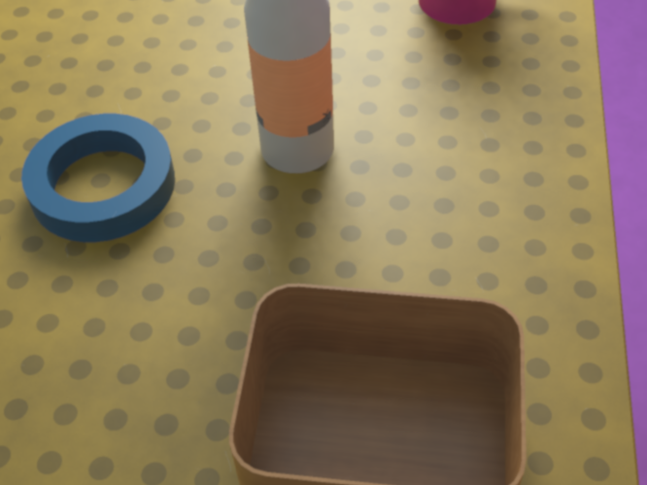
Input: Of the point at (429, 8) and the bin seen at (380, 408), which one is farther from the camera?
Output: the point at (429, 8)
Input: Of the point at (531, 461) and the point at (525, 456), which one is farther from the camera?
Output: the point at (531, 461)
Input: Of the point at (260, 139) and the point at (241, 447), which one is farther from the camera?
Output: the point at (260, 139)
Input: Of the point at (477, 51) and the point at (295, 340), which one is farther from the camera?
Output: the point at (477, 51)
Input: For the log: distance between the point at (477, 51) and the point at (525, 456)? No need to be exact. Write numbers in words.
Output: forty-three centimetres
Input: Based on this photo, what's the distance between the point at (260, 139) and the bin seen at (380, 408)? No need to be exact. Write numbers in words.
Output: twenty-four centimetres
